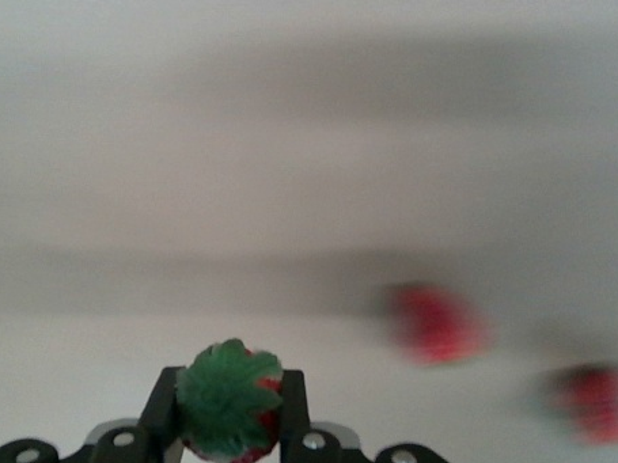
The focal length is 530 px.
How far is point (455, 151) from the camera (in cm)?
21.9
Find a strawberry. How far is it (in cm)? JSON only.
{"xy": [228, 403], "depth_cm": 13.4}
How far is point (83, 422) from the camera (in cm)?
28.5
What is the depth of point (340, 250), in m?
0.239
